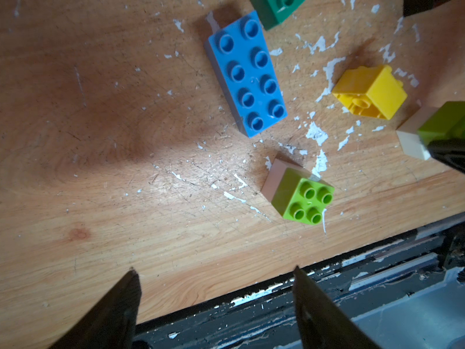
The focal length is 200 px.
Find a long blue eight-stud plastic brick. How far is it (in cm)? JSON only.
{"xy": [236, 47], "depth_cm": 11.6}
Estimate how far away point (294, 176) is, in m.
0.143
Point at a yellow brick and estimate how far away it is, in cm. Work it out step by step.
Position in the image: (368, 90)
Endpoints: (351, 69), (394, 114)
Span in pixels = sqrt((394 - 351)^2 + (114 - 69)^2) = 62 px
Real span: about 4.3 cm
Distance from the camera = focal length * real span / span in pixels = 200 * 4.3 / 62 = 13.9 cm
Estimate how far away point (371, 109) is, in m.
0.147
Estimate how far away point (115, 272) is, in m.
0.175
